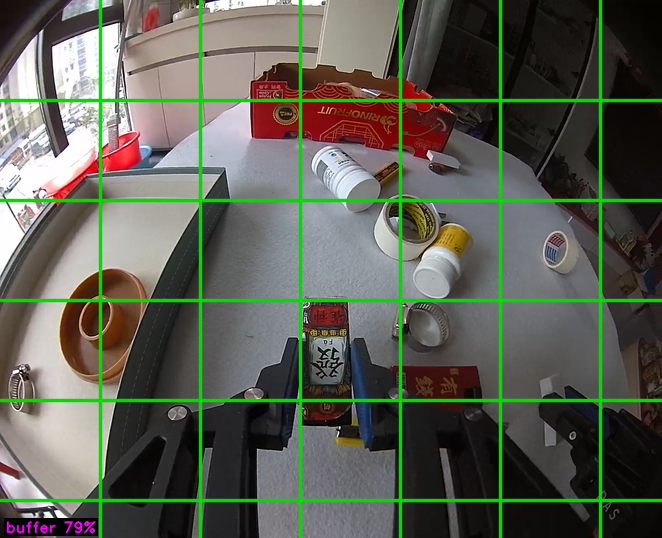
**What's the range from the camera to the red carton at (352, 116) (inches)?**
11

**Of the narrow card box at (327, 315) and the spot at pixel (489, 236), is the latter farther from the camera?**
Yes.

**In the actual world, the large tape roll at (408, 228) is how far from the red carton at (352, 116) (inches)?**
7

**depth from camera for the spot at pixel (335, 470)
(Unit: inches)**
4

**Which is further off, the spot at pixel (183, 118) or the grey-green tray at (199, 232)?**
spot at pixel (183, 118)

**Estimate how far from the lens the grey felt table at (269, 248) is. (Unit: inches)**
8

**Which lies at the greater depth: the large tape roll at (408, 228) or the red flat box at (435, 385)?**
large tape roll

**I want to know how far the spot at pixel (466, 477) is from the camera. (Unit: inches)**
2

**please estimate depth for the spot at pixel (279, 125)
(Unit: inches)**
12

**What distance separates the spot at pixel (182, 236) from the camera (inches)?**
6

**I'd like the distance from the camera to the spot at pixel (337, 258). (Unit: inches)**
8

